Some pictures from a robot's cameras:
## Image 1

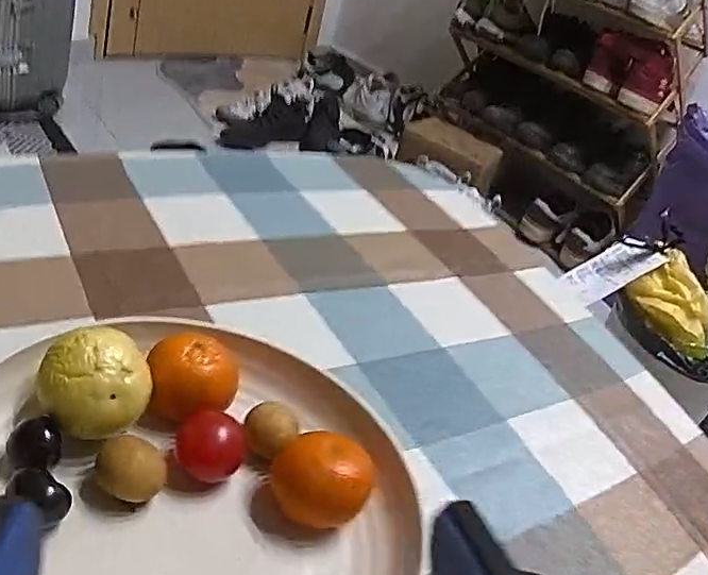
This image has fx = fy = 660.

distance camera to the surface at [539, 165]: 1.9 m
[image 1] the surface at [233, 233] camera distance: 0.5 m
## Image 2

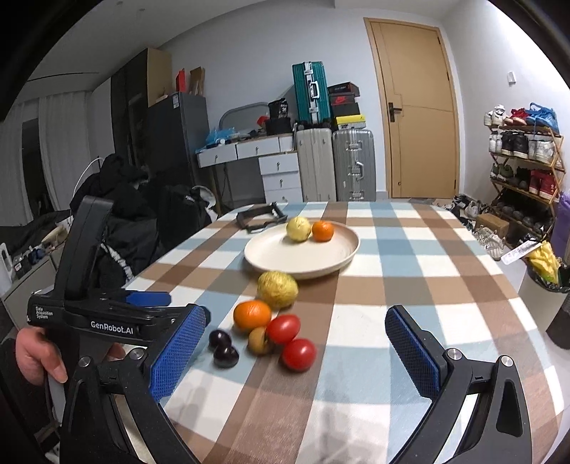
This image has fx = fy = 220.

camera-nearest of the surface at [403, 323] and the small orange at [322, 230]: the surface at [403, 323]
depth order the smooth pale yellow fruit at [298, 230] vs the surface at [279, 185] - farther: the surface at [279, 185]
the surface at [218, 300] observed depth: 0.3 m
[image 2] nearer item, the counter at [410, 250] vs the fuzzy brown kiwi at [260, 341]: the fuzzy brown kiwi
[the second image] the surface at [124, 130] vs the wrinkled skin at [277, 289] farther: the surface at [124, 130]
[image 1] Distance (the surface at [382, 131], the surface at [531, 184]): 0.6 m
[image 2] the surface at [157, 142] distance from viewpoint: 2.1 m
